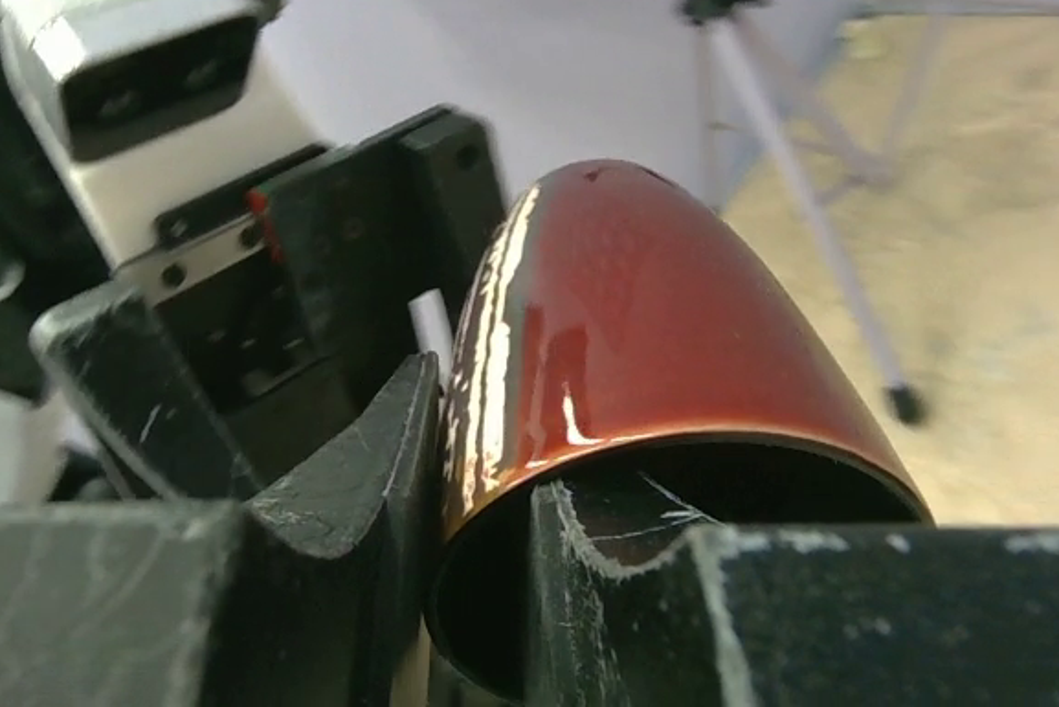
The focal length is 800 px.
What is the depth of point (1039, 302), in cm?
51.5
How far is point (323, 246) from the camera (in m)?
0.20
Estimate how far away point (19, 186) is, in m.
0.24
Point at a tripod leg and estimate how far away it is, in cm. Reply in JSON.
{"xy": [727, 41], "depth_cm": 56.2}
